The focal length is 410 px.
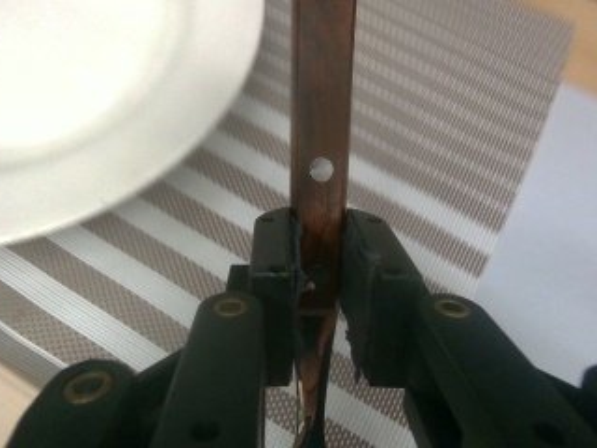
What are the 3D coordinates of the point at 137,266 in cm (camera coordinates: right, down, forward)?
(-6.5, 1.7, 15.9)

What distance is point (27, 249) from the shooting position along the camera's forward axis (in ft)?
0.510

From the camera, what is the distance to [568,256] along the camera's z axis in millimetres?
183

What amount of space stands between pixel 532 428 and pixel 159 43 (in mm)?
189

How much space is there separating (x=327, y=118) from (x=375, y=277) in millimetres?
33

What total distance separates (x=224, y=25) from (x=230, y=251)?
9.2cm

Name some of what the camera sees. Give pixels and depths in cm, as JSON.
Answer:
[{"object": "fork", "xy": [319, 140], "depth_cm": 8.2}]

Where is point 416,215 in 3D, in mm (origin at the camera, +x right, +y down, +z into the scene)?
(51, -4, 180)

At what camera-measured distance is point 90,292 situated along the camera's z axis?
15.4 centimetres

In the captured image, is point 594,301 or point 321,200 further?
point 594,301

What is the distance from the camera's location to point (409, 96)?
200 mm

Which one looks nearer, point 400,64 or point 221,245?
point 221,245

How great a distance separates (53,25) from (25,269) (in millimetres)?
114

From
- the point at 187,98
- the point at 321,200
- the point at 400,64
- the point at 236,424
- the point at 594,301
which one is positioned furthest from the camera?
the point at 400,64

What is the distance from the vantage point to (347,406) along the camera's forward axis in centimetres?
15.3

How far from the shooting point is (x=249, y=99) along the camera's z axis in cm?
18.9

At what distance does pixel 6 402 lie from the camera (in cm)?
13.7

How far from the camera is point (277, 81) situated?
0.635 ft
